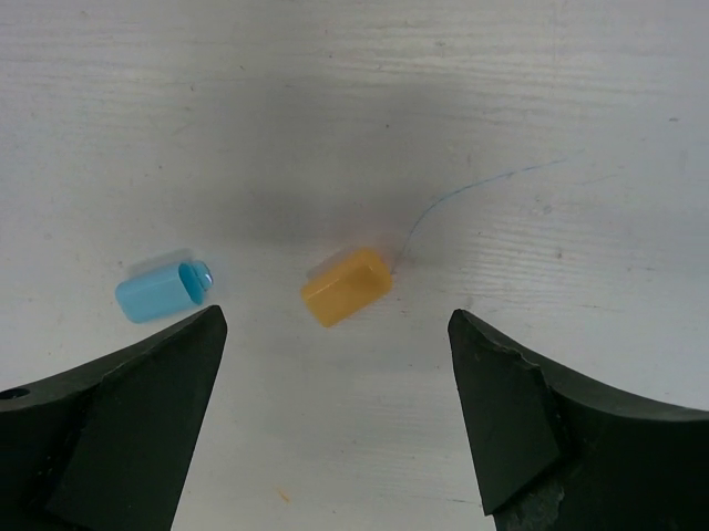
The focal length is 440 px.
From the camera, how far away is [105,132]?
8.01 inches

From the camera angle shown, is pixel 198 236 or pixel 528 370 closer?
pixel 528 370

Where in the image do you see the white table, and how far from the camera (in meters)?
(554, 110), 0.178 meters

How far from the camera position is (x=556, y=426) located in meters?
0.07

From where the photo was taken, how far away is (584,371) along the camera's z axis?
21.8cm

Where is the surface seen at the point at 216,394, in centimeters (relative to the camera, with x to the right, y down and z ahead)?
(-8.0, 7.1, 25.1)

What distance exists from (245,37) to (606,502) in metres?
0.20

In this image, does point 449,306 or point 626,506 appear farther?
point 449,306

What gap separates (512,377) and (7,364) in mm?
301

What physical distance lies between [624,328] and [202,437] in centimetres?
24.2

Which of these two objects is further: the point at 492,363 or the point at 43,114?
the point at 43,114

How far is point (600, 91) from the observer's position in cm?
17.3

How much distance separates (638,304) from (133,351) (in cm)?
21.1

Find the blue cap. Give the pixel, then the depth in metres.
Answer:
(161,291), 0.211 metres

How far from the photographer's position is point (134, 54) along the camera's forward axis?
19.0cm

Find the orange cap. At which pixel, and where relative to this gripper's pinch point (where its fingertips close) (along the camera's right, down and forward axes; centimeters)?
[345,285], offset (0.2, -1.0, 5.0)

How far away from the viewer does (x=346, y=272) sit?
19.7 cm

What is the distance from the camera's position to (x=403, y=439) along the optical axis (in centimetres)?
24.6

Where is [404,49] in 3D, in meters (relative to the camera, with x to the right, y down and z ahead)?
(0.020, -0.091, 0.176)

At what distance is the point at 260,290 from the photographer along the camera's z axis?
8.80 inches
